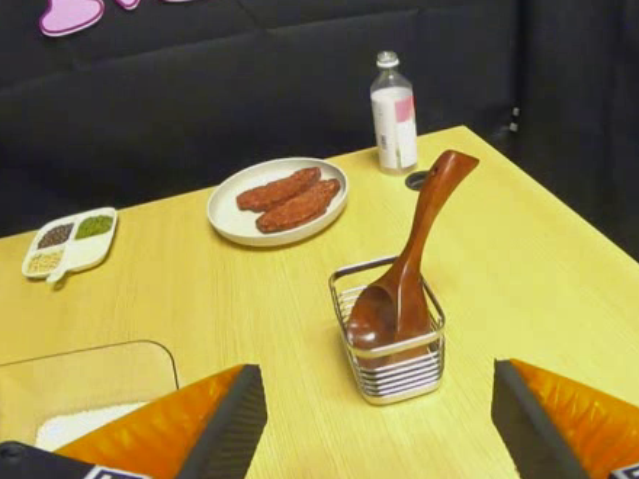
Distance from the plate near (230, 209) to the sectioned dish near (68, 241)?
approximately 26.3 cm

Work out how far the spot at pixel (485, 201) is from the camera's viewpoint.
approximately 58.1 cm

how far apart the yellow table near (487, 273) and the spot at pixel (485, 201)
approximately 15.0 cm

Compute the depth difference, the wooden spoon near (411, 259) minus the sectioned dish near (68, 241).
approximately -28.8 cm

